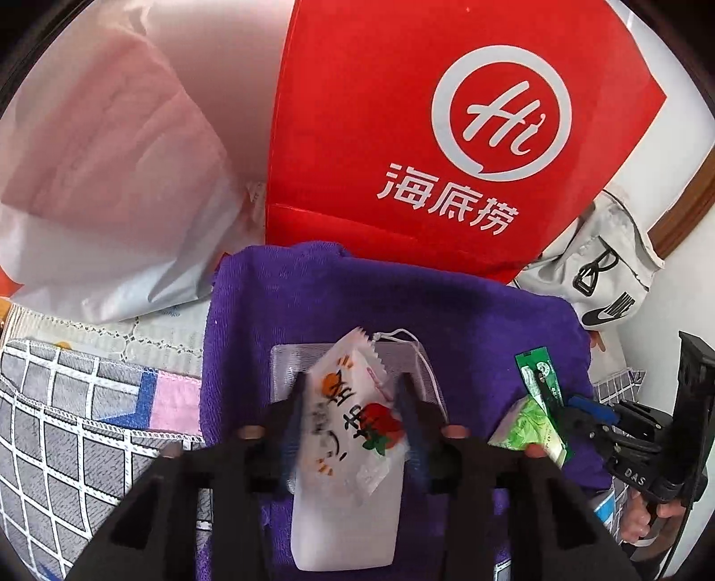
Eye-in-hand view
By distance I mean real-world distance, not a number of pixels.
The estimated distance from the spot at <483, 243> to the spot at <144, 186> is 21.2 centimeters.
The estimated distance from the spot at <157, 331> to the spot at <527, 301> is 30.5 centimeters.
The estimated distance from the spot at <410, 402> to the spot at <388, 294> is 10.1 centimeters.
